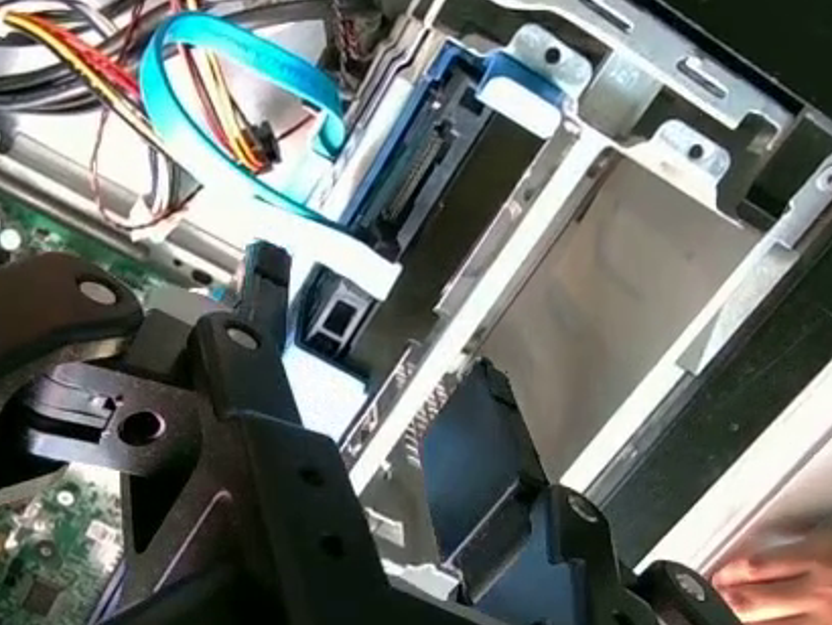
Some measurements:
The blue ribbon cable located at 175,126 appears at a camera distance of 15.7 centimeters.
